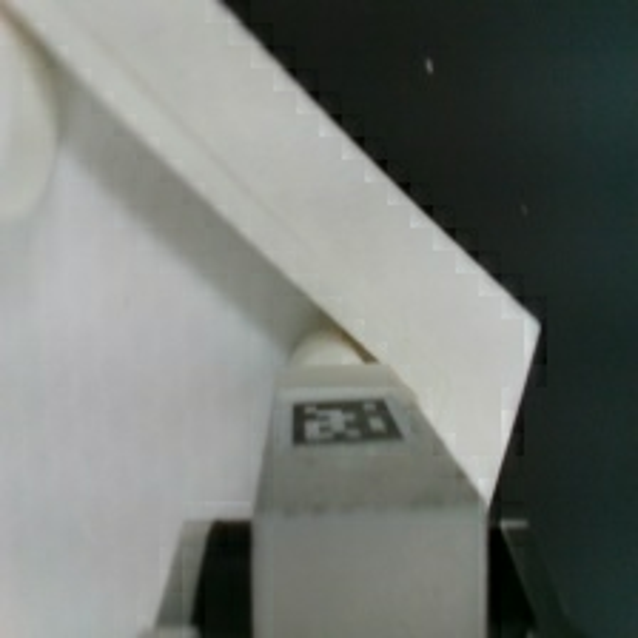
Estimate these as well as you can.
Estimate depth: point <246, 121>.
About 4.7 in.
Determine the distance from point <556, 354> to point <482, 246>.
About 1.4 in.
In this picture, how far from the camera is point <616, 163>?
About 6.1 in.
